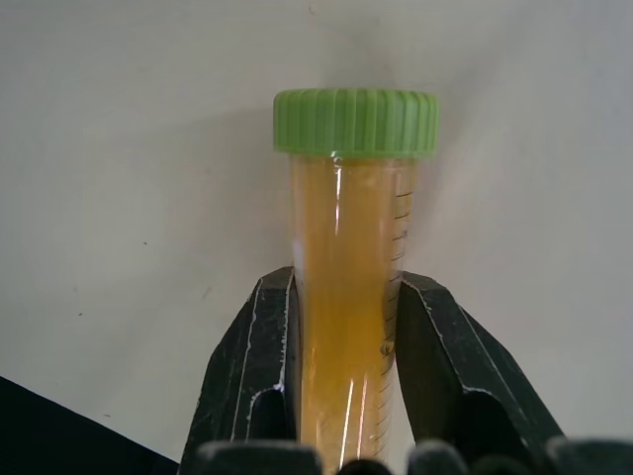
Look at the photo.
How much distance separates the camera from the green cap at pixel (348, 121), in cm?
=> Close to 7.3 centimetres.
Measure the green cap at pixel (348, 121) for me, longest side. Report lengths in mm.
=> I'd put the green cap at pixel (348, 121) at 34 millimetres.
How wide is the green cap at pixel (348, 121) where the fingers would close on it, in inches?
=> About 0.5 inches, judging by the image.
